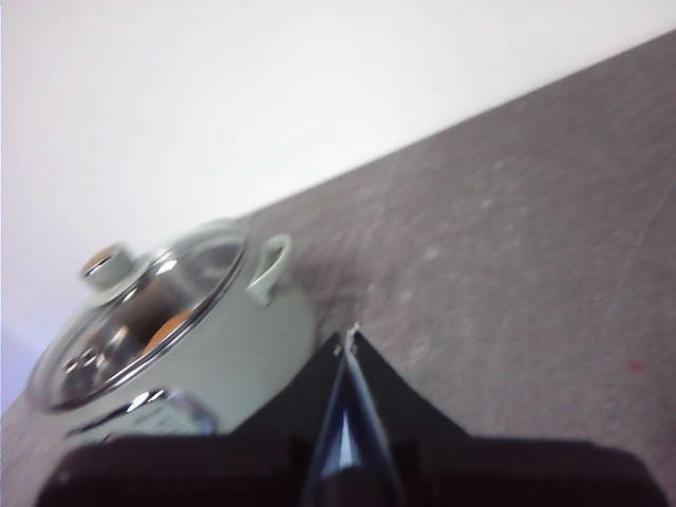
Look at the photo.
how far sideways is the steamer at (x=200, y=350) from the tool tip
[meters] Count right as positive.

-0.111

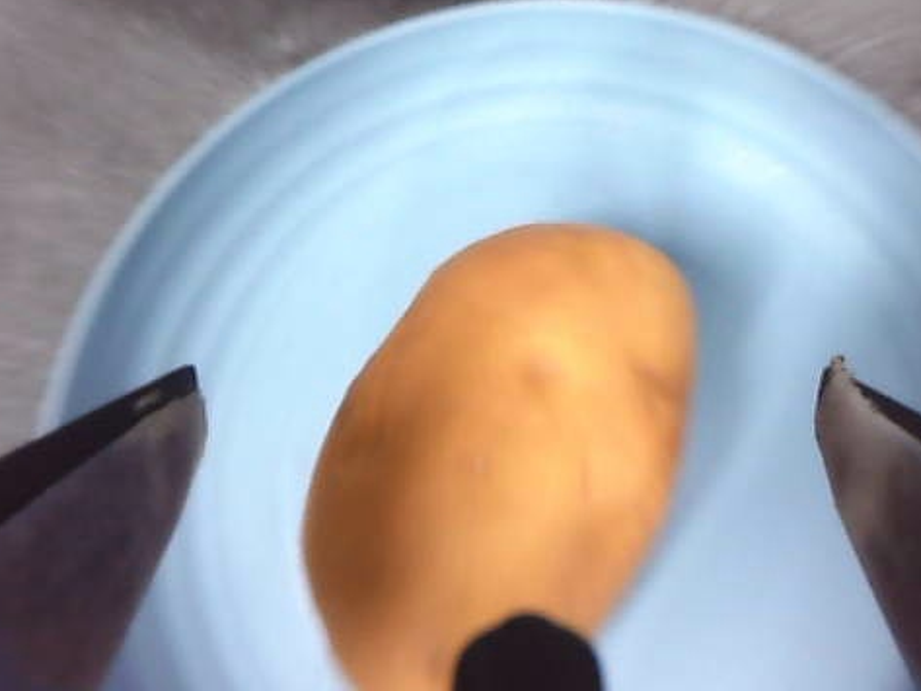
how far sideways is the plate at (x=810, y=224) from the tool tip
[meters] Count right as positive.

+0.066

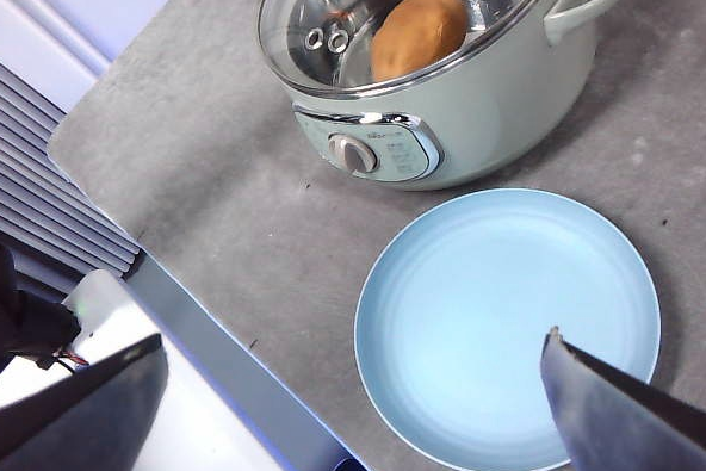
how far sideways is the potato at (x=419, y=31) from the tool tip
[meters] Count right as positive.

+0.047

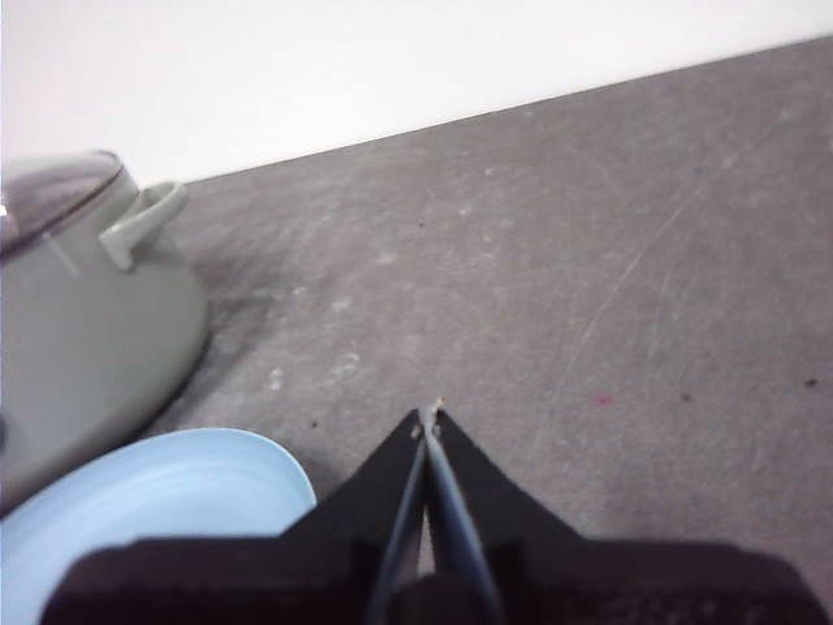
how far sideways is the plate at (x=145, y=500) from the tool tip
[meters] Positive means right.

-0.148

